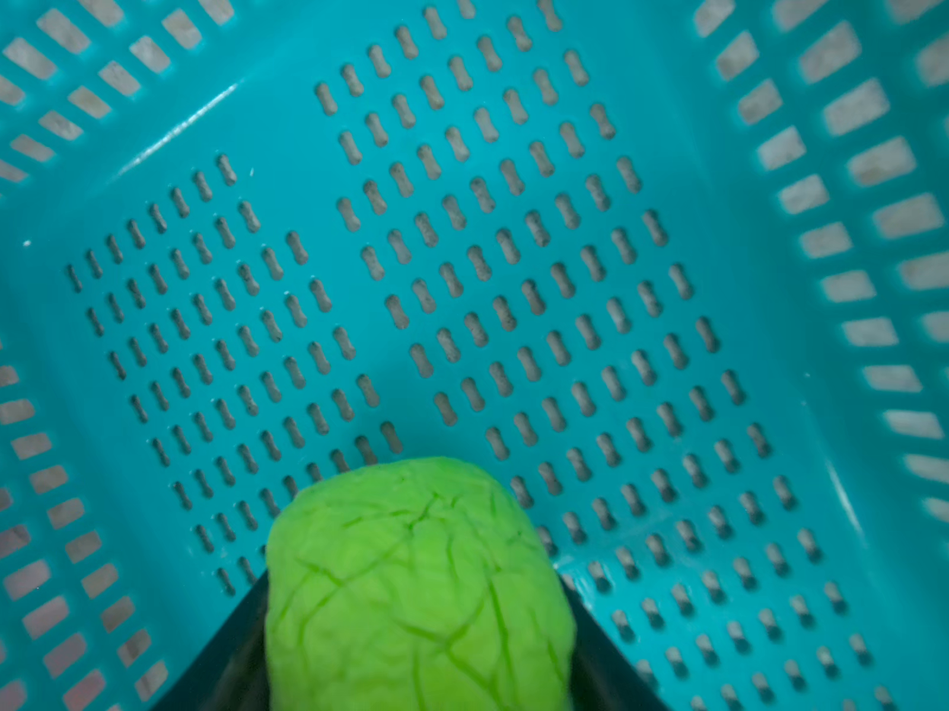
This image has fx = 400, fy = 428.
Prompt: How far off is the green fruit from whoever took this picture?
(A) 6.1 cm (B) 11.6 cm (C) 3.2 cm (D) 1.7 cm
Response: A

Prompt: Sideways move to line up with the green fruit, please.
Response: Left 0.1 cm.

